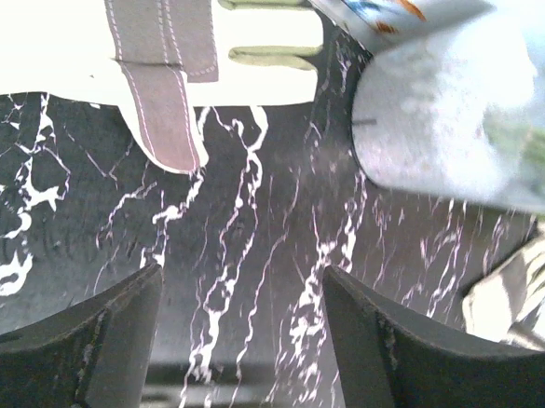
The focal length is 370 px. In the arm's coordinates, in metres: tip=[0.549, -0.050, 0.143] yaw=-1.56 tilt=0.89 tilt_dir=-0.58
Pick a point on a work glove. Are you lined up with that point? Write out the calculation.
Work glove: at (155, 60)
Going straight down, the gripper lands at: (139, 227)
Offset right in the image ~ 0.009 m
Offset up in the image ~ 0.109 m
Image right, in the arm's axes = (cos(yaw), sin(yaw)) = (cos(-1.56), sin(-1.56)) = (0.011, -1.000)
Image up, in the arm's axes = (-sin(yaw), cos(yaw)) = (1.000, 0.011)
Move = offset right * image right + offset up * image up = 0.009 * (0.011, -1.000) + 0.109 * (1.000, 0.011) = (0.109, -0.008) m
New position = tip + move = (0.549, -0.050) + (0.109, -0.008) = (0.658, -0.058) m
Length of the move = sqrt(0.109**2 + (-0.008)**2) = 0.109 m
Lined up (within 0.02 m)? 0.109 >= 0.02, so no
